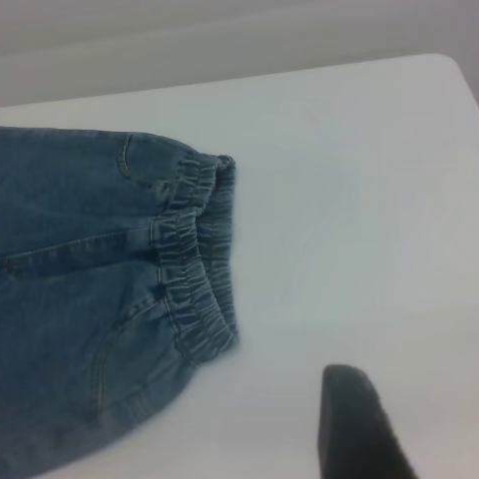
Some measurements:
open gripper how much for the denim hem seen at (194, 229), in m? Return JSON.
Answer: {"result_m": 0.063}
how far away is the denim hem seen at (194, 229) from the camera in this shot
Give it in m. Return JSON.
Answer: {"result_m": 0.562}
